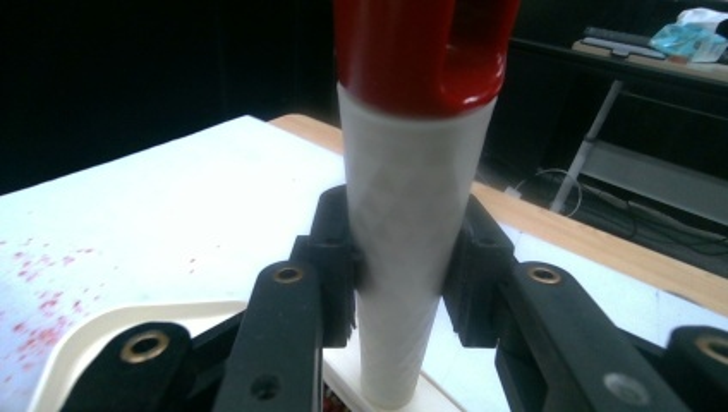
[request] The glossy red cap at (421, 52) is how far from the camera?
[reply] ~48 mm
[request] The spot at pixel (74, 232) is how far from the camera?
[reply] ~305 mm
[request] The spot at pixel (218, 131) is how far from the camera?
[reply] ~482 mm
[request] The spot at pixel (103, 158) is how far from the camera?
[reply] ~952 mm
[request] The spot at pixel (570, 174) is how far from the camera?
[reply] ~1446 mm
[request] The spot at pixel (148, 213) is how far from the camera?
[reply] ~334 mm
